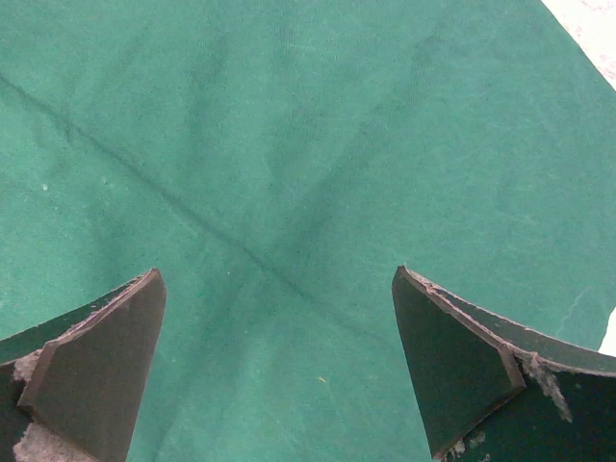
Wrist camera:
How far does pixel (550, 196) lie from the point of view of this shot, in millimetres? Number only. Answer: 340
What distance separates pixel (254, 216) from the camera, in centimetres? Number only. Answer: 24.5
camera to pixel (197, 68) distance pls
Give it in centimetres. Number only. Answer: 23.2
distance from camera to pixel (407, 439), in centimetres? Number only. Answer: 28.6
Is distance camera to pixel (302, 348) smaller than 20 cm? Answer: no
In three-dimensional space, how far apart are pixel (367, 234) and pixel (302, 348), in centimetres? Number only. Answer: 8.4
